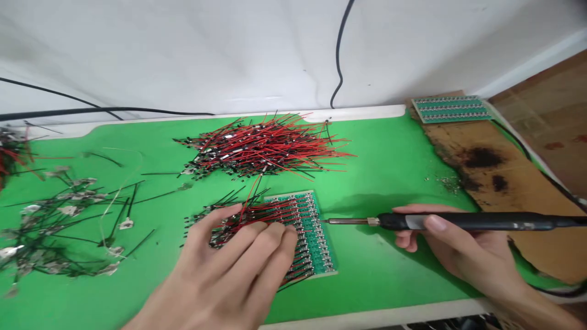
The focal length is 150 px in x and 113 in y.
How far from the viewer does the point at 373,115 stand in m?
0.266

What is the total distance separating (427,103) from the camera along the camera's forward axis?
0.858 feet

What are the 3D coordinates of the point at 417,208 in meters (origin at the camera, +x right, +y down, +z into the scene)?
(0.132, 0.060, 0.154)

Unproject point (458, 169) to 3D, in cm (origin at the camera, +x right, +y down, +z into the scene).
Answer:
(25.9, 0.8, 22.7)

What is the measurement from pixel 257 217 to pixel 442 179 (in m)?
0.285

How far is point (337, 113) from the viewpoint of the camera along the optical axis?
0.873 ft

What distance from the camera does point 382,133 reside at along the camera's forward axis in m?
0.253

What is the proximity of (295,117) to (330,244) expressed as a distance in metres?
0.264

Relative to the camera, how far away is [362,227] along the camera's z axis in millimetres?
197

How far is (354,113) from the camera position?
26.7 cm

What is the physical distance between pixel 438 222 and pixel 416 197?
10.0cm

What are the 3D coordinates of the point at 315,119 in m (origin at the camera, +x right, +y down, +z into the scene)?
(0.044, -0.110, 0.263)

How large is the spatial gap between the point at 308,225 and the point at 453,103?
0.373 metres

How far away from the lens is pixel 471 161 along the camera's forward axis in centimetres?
23.0

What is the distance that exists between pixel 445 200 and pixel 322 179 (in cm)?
18.3

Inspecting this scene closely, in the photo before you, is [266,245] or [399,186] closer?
[266,245]

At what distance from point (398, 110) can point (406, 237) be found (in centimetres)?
27.6

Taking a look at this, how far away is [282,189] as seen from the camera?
0.215m

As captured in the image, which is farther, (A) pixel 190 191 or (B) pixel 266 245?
(A) pixel 190 191

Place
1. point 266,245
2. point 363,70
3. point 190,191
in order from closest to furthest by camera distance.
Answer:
point 266,245, point 190,191, point 363,70

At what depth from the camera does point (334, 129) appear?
25.5 centimetres

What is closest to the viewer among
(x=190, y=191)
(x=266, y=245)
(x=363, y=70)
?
(x=266, y=245)
